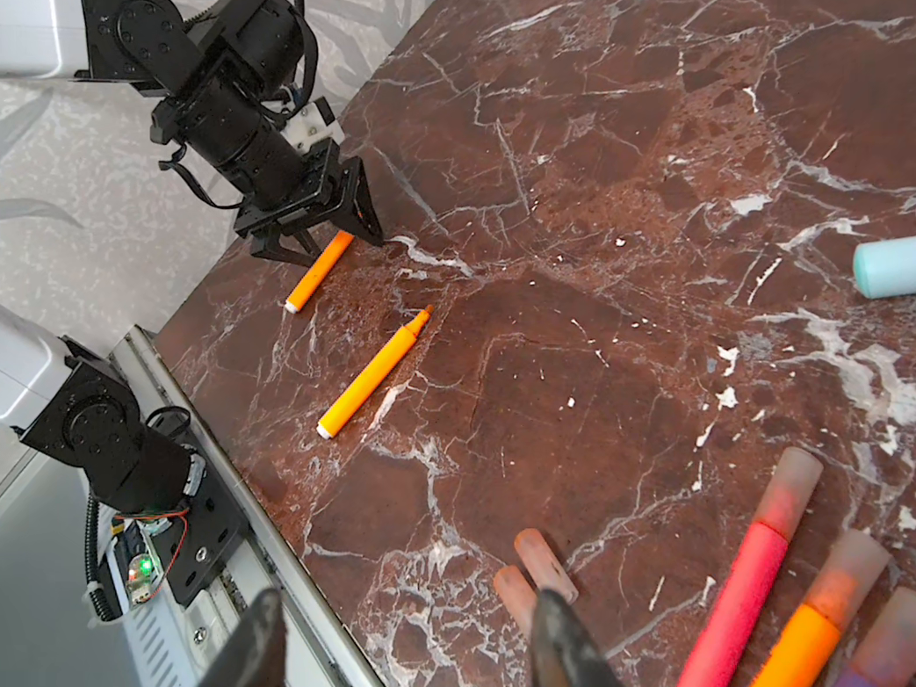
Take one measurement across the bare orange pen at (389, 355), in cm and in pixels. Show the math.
Real size: about 12.1 cm
Edges: (321, 435), (431, 309)
Size in the image = sqrt((431 - 321)^2 + (435 - 309)^2) = 167 px
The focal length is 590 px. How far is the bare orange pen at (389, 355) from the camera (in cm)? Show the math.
Depth = focal length * real size / size in the image = 590 * 12.1 / 167 = 42.7 cm
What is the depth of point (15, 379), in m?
0.390
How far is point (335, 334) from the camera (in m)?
0.525
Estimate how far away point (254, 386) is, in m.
0.546
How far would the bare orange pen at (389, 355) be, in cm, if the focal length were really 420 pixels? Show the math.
Depth = focal length * real size / size in the image = 420 * 12.1 / 167 = 30.4 cm
